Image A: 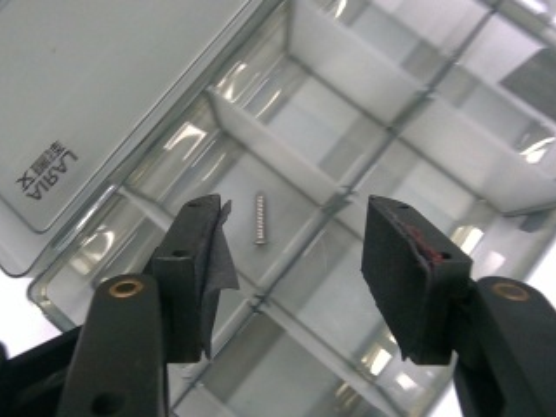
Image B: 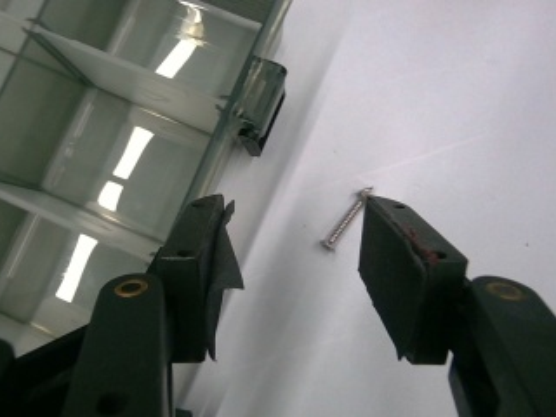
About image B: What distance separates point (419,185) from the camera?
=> 15 centimeters.
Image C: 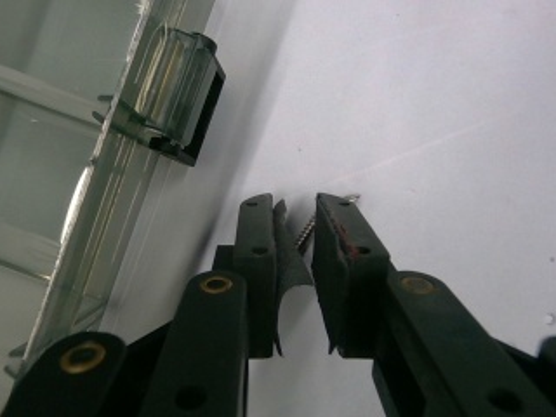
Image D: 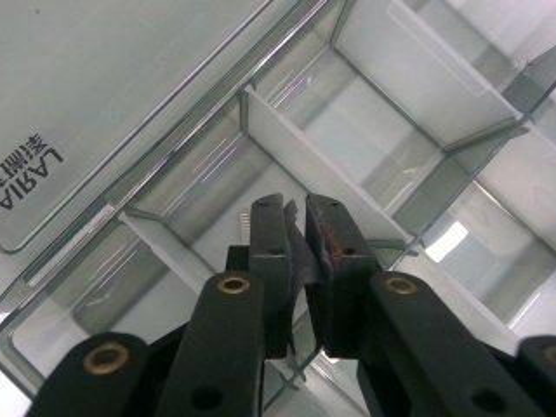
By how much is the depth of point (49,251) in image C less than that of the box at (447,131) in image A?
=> 4 centimeters.
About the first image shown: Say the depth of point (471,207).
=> 17 centimeters.
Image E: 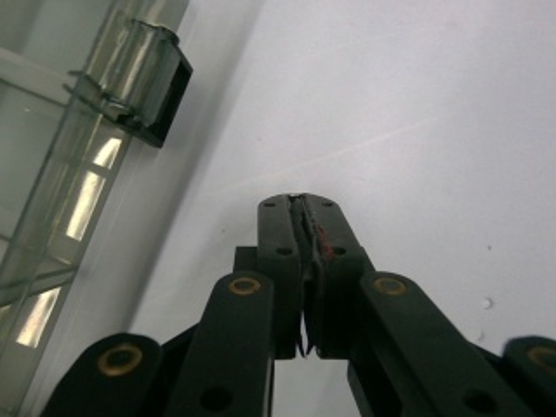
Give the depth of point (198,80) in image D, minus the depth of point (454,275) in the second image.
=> 7 centimeters.
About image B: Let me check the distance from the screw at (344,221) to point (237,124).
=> 6 centimeters.
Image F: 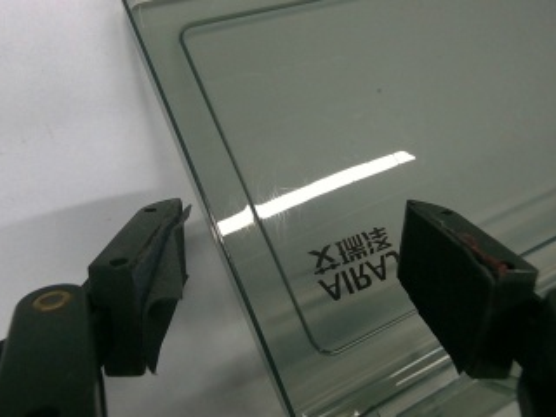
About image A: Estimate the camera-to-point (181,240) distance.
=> 8 centimeters.
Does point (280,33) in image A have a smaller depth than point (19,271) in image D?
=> No.
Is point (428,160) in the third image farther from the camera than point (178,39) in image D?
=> No.
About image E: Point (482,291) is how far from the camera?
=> 13 centimeters.
